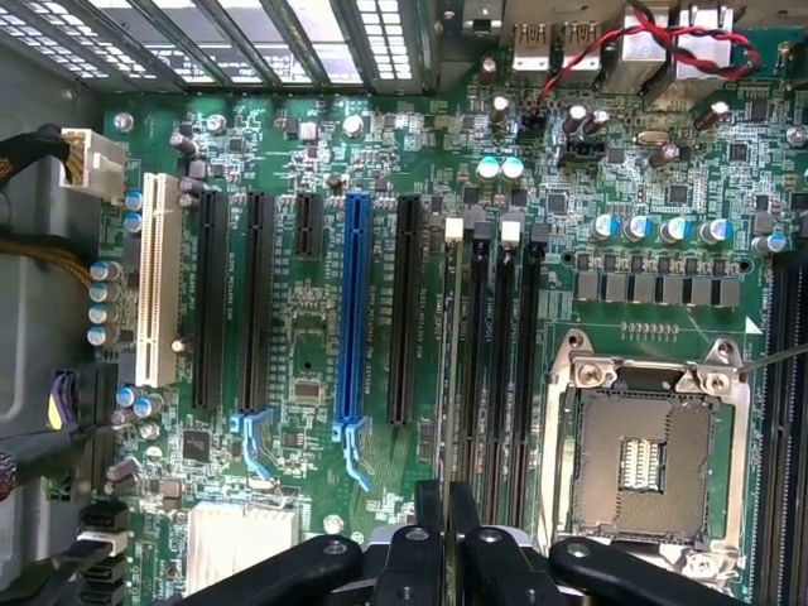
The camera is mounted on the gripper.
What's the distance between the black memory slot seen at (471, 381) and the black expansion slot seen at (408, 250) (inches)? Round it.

2 inches

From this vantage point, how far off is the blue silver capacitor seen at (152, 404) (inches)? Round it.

8 inches

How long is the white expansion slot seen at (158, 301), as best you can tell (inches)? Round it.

3 inches

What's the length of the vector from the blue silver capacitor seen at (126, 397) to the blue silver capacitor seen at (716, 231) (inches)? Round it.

10 inches

